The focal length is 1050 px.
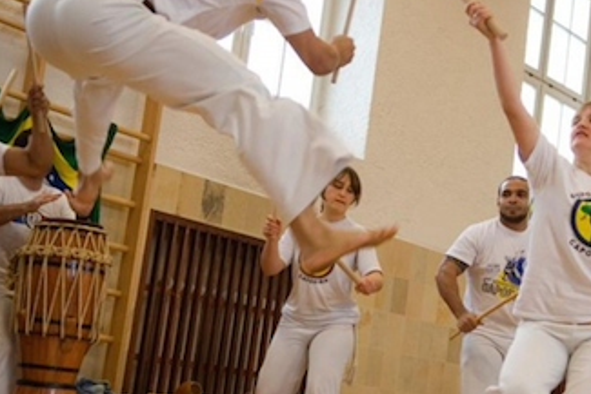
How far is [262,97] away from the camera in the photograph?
9.13 feet

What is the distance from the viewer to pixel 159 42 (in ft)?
8.85

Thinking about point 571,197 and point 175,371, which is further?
point 175,371

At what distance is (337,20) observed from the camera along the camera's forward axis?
848cm

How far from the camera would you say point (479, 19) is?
11.6ft

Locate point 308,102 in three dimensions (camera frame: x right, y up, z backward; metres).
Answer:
(0.10, 0.75, -8.35)

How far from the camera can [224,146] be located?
24.4 feet

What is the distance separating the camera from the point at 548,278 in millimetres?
3598

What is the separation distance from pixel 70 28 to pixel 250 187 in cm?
493

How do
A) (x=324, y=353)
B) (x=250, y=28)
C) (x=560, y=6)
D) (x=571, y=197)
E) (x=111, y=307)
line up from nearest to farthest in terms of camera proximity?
1. (x=571, y=197)
2. (x=324, y=353)
3. (x=111, y=307)
4. (x=250, y=28)
5. (x=560, y=6)

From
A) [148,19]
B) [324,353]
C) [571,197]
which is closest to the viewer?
[148,19]

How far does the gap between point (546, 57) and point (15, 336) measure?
7051mm

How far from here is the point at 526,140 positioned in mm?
3574

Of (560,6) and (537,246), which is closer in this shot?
(537,246)

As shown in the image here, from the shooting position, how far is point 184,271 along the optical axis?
7.05 metres

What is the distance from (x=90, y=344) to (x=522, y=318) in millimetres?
2183

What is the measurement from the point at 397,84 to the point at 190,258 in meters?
2.37

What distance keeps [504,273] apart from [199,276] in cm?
263

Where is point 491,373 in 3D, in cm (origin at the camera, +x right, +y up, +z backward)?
(97, -87, -509)

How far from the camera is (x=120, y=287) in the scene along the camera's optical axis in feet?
21.5

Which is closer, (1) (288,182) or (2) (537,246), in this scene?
(1) (288,182)

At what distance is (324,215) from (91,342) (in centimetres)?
132

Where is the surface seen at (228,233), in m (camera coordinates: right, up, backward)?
(-0.47, -0.26, -7.38)
